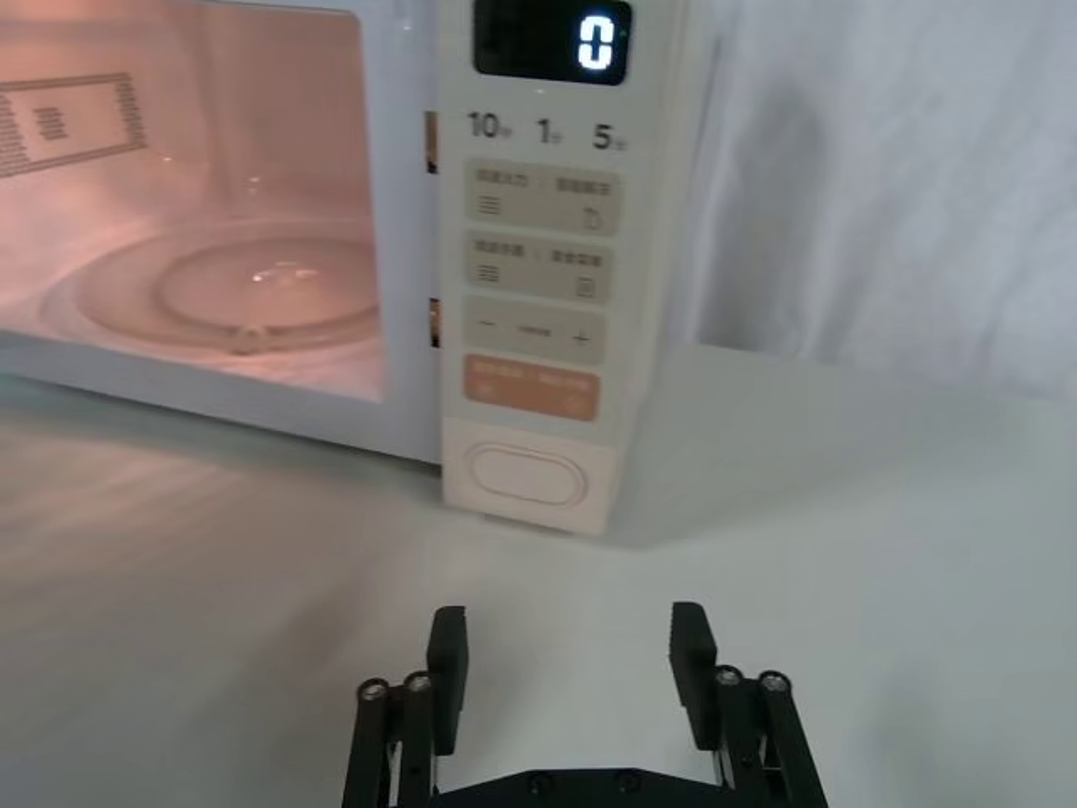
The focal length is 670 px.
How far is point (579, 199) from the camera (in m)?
0.239
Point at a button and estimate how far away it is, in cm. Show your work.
Location: (525, 477)
Endpoints: (468, 463), (586, 487)
Size in the image = sqrt((586 - 468)**2 + (487 - 463)**2) = 120 px
Actual size ~ 5.7 cm
Depth = focal length * actual size / size in the image = 670 * 5.7 / 120 = 31.8 cm
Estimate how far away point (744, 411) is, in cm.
45.2
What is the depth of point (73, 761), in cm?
22.7
